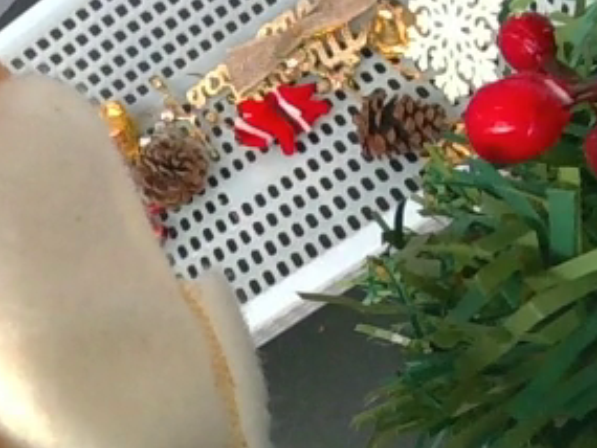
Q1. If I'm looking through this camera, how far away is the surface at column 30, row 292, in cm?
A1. 6.9 cm

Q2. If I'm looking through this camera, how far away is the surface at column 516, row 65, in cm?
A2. 10.6 cm

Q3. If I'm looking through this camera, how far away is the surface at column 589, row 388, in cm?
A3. 8.8 cm

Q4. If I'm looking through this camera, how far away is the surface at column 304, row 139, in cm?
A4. 50.4 cm

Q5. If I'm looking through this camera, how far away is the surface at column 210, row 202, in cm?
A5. 50.9 cm

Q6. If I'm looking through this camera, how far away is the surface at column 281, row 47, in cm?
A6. 52.2 cm

